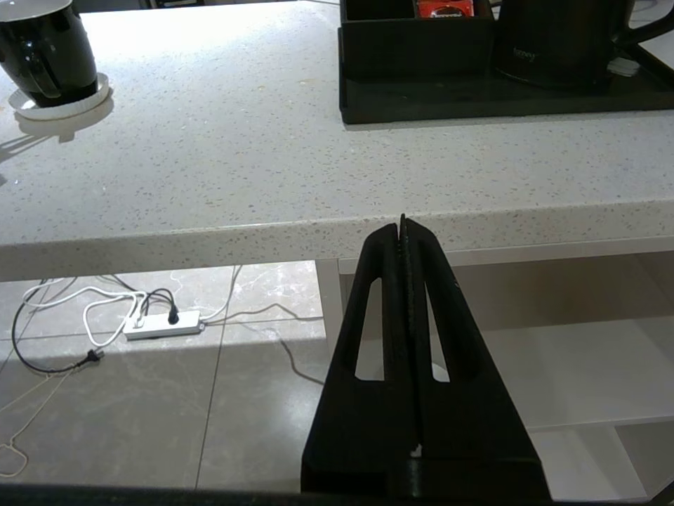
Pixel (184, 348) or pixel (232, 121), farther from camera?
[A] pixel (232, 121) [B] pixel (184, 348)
[B]
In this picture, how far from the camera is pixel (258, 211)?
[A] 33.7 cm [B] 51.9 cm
[A]
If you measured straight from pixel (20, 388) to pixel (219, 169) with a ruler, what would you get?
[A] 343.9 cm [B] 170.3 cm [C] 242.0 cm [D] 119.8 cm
[D]
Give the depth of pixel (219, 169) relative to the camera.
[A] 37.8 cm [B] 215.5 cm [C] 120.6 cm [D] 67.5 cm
[A]
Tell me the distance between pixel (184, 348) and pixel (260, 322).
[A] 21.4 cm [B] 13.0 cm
[A]
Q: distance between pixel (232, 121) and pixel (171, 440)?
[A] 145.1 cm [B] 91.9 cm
[B]
